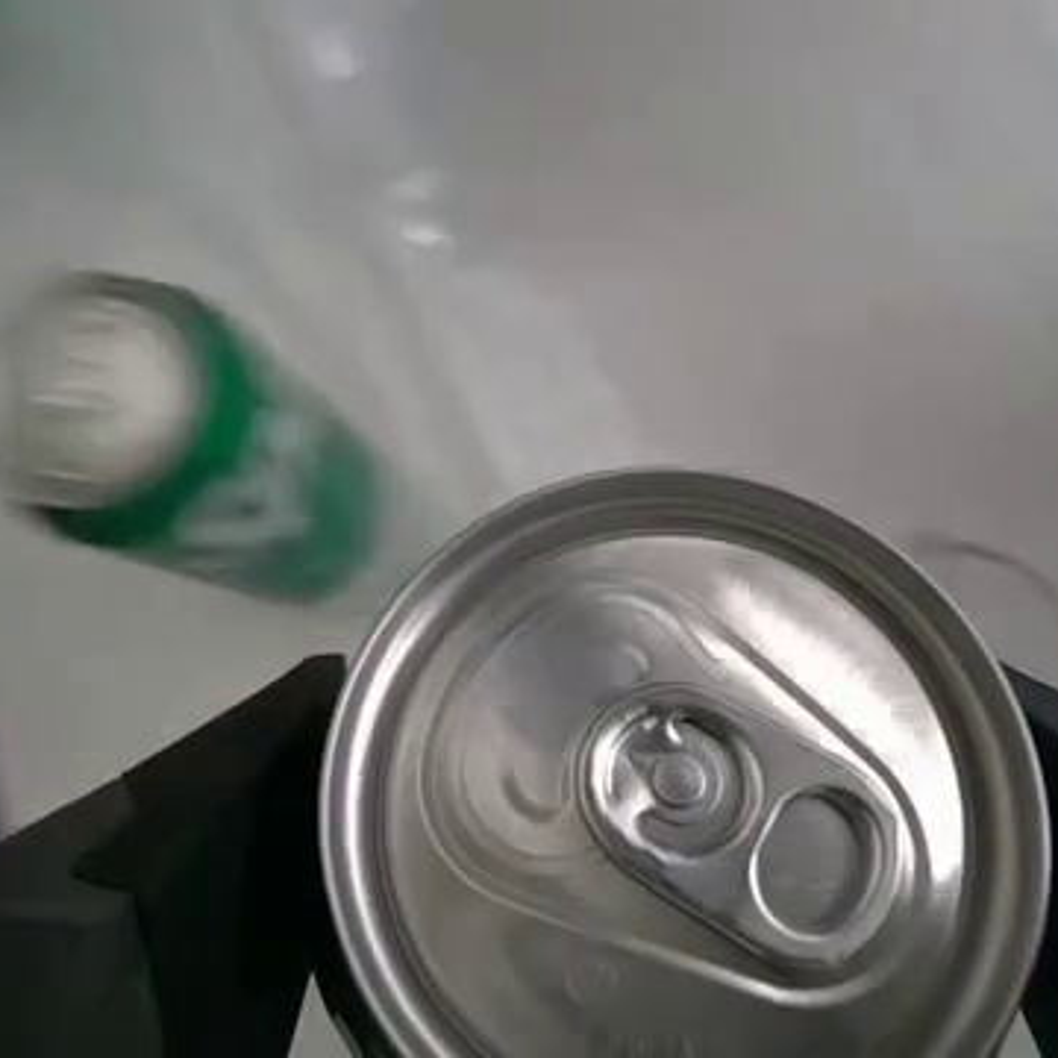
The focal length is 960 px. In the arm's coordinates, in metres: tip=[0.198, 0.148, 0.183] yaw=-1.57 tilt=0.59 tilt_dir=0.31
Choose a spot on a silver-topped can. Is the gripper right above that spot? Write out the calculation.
Silver-topped can: at (686, 806)
Going straight down, the gripper lands at: (646, 693)
Gap right in the image ≈ 0.006 m
Gap up in the image ≈ -0.011 m
Image right, in the arm's axes = (cos(yaw), sin(yaw)) = (cos(-1.57), sin(-1.57)) = (0.001, -1.000)
Image up, in the arm's axes = (-sin(yaw), cos(yaw)) = (1.000, 0.001)
Move = gap right × image right + gap up × image up = 0.006 × (0.001, -1.000) + (-0.011) × (1.000, 0.001) = (-0.011, -0.006) m
Target = tip + move = (0.198, 0.148) + (-0.011, -0.006) = (0.187, 0.142) m
Distance to move = √((-0.011)² + (-0.006)²) = 0.013 m
Lined up (within 0.02 m)? 0.013 < 0.02, so yes
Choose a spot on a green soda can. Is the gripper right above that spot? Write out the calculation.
Green soda can: at (189, 465)
Going straight down, the gripper lands at: (646, 693)
Gap right in the image ≈ -0.106 m
Gap up in the image ≈ 0.050 m
Image right, in the arm's axes = (cos(yaw), sin(yaw)) = (cos(-1.57), sin(-1.57)) = (0.001, -1.000)
Image up, in the arm's axes = (-sin(yaw), cos(yaw)) = (1.000, 0.001)
Move = gap right × image right + gap up × image up = -0.106 × (0.001, -1.000) + 0.050 × (1.000, 0.001) = (0.050, 0.106) m
Target = tip + move = (0.198, 0.148) + (0.050, 0.106) = (0.248, 0.254) m
Distance to move = √(0.050² + 0.106²) = 0.117 m
Lined up (within 0.02 m)? 0.117 ≥ 0.02, so no
